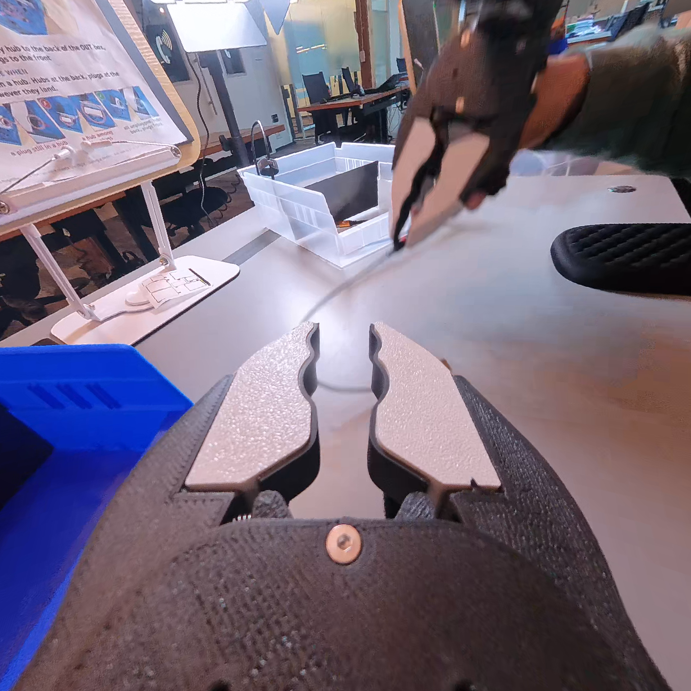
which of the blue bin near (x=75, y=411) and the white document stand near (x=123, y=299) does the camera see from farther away white document stand
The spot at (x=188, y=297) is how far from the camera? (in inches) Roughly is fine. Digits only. 16
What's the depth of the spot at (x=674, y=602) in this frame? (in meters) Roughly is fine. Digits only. 0.13
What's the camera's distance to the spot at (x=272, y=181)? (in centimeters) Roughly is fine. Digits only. 42
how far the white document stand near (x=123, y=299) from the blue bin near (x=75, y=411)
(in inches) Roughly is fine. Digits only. 11
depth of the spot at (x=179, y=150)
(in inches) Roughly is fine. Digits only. 14
